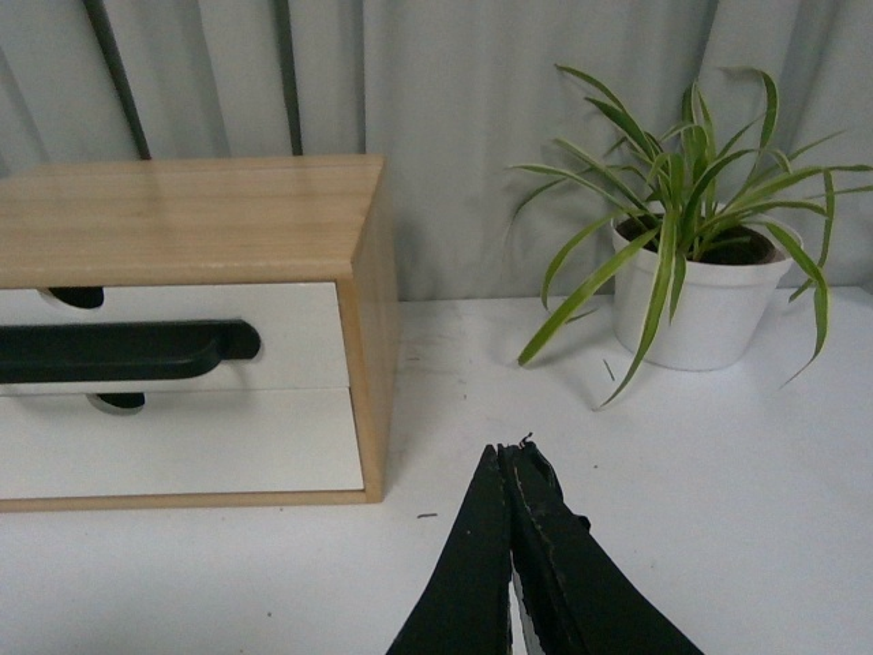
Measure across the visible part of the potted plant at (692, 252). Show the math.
Physical span ≈ 28.5 cm
Edges: (690, 369), (695, 82)
Span in pixels = √((695 - 690)² + (369 - 82)²) = 287 px
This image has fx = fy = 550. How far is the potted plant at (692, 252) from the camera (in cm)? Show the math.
Depth = focal length × physical span / span in pixels = 550 × 28.5 / 287 = 54.6 cm
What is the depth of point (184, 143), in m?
0.558
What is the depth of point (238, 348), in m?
0.334
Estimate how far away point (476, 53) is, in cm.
52.4
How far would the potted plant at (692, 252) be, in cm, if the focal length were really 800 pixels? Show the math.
Depth = focal length × physical span / span in pixels = 800 × 28.5 / 287 = 79.4 cm
